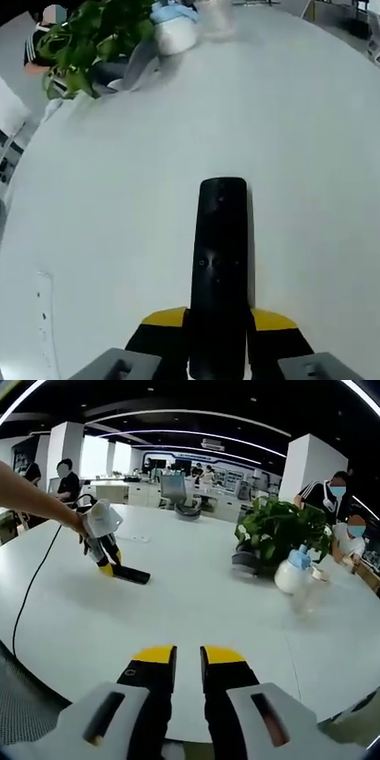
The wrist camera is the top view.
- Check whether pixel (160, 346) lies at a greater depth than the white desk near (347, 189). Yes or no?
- no
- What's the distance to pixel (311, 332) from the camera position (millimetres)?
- 93 mm
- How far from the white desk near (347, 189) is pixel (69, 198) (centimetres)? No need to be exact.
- 33 cm
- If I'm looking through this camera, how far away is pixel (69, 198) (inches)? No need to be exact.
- 9 in
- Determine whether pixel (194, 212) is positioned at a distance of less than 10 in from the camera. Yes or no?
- yes
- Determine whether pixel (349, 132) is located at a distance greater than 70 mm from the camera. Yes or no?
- yes
